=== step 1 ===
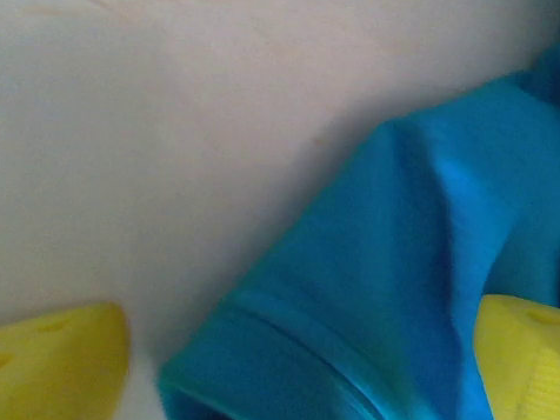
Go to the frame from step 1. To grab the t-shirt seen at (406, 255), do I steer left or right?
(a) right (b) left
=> a
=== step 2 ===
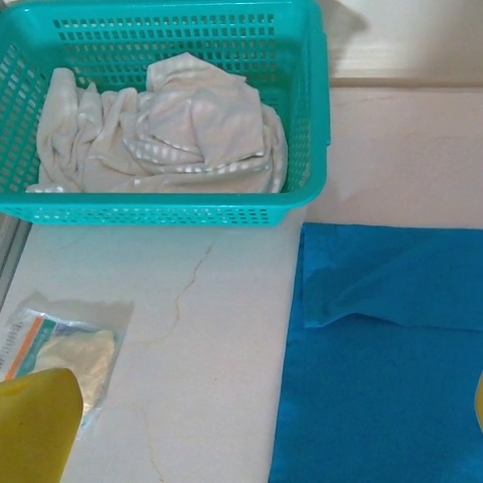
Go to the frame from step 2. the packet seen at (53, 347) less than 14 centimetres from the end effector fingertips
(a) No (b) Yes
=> a
